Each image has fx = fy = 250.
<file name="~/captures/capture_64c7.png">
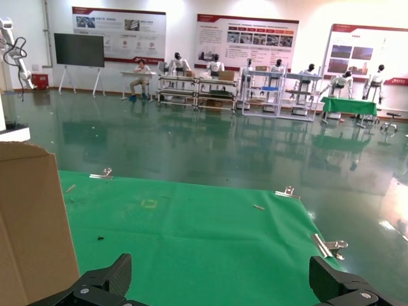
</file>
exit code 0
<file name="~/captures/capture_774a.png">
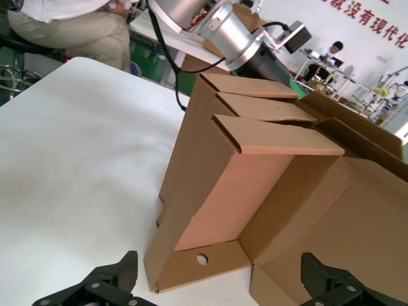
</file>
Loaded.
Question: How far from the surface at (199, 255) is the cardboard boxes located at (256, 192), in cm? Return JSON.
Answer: {"answer_cm": 14}

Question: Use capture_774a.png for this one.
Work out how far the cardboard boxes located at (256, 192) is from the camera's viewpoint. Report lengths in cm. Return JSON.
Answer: {"answer_cm": 38}

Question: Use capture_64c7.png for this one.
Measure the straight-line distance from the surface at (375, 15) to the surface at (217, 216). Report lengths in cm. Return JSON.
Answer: {"answer_cm": 612}

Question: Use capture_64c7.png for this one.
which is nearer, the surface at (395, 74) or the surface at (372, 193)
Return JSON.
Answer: {"answer": "surface at (372, 193)"}

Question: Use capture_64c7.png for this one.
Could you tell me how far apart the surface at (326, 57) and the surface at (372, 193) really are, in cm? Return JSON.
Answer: {"answer_cm": 377}

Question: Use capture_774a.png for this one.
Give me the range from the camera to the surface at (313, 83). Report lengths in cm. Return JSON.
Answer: {"answer_cm": 475}

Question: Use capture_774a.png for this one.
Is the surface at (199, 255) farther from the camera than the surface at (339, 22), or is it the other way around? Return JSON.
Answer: {"answer": "surface at (339, 22)"}

